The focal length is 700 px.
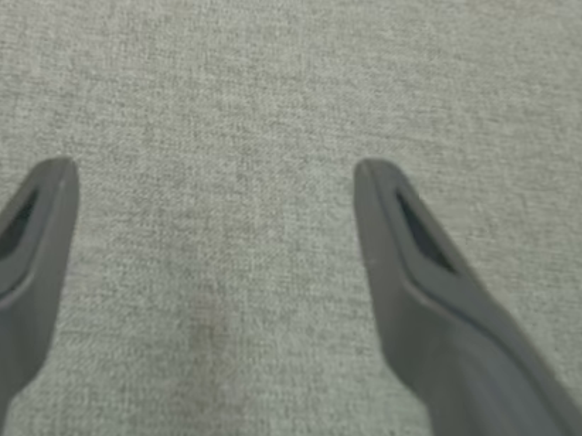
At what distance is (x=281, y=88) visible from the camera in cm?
17.8

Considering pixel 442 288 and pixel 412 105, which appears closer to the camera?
pixel 442 288

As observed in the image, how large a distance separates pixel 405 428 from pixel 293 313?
3.1cm

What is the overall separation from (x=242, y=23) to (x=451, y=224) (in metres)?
0.076

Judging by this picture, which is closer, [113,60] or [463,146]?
[113,60]

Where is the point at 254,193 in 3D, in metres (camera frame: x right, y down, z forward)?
(-0.009, -0.006, 0.160)

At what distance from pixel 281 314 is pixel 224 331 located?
0.013 meters

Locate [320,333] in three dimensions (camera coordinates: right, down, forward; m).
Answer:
(0.006, 0.024, 0.149)

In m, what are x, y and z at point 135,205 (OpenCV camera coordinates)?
(-0.034, -0.003, 0.148)

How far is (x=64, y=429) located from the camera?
125mm

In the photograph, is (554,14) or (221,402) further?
(554,14)

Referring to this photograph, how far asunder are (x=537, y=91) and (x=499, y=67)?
1.3 centimetres

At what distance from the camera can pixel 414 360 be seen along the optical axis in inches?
3.35

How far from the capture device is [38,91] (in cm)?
15.4

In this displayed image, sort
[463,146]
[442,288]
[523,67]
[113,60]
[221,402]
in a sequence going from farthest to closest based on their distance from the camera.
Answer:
[523,67] → [463,146] → [113,60] → [221,402] → [442,288]

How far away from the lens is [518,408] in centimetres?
7.1

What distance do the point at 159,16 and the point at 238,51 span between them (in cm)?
2.3

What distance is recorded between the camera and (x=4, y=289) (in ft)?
0.245

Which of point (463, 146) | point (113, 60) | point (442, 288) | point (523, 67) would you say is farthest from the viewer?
point (523, 67)

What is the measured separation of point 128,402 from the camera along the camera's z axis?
13.0cm

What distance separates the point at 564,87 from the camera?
21.3 centimetres

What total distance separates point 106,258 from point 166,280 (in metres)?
0.013

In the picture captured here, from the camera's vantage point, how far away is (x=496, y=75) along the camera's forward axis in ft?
0.676
